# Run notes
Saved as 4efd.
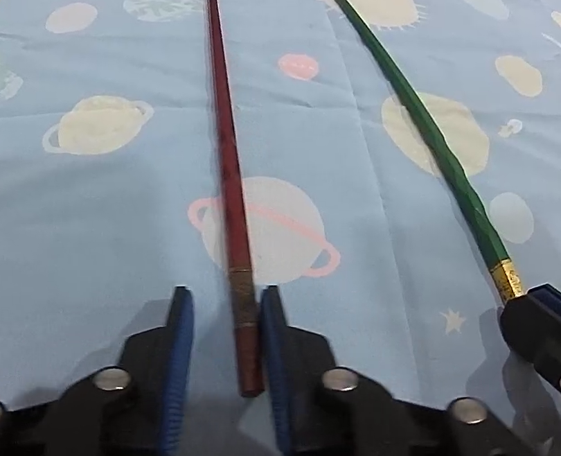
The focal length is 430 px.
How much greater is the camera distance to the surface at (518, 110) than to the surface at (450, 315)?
Approximately 6.0 cm.
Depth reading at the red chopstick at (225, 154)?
Approximately 15.7 cm.
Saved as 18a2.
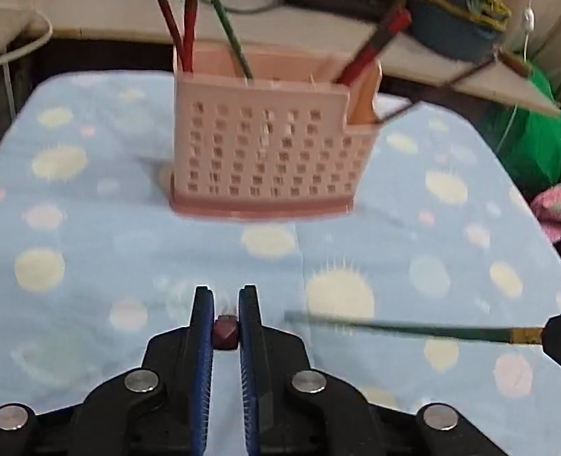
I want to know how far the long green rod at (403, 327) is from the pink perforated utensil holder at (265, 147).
That's roughly 19.6 cm.
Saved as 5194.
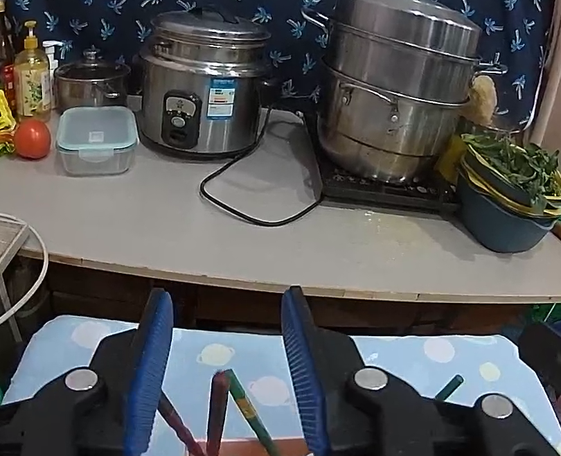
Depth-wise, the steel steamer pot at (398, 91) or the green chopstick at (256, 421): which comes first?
The green chopstick is in front.
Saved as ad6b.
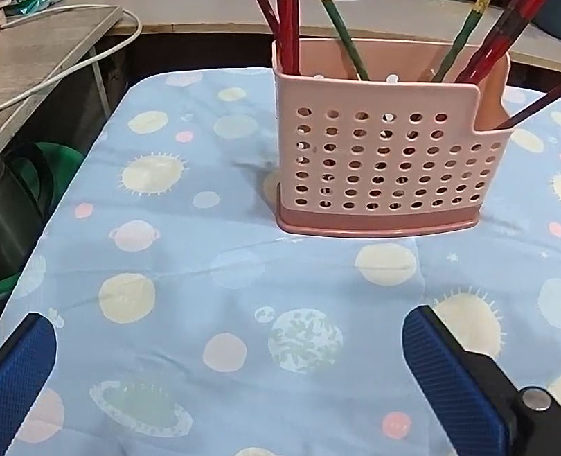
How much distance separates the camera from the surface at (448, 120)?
Approximately 27.1 cm.
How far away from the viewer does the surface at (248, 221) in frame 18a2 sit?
Estimated at 40.3 cm.
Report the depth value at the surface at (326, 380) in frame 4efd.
8.2 cm.
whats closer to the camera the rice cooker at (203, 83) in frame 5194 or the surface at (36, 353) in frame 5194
That would be the surface at (36, 353) in frame 5194.
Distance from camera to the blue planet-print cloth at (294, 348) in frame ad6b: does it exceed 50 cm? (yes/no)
no
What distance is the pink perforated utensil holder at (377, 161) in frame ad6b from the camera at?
Estimated at 29.8 cm.
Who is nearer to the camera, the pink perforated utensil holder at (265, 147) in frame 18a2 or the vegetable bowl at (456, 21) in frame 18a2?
Going with the pink perforated utensil holder.
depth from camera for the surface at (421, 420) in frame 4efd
About 7.7 cm.
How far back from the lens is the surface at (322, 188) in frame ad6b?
The depth is 32.3 cm.
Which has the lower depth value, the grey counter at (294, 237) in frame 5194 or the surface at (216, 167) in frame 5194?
The grey counter at (294, 237) in frame 5194 sits closer.
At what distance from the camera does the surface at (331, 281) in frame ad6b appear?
Around 32.6 cm.
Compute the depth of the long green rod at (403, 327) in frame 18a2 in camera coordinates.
Roughly 35.4 cm.
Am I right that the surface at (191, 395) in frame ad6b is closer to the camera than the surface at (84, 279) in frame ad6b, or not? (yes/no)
yes
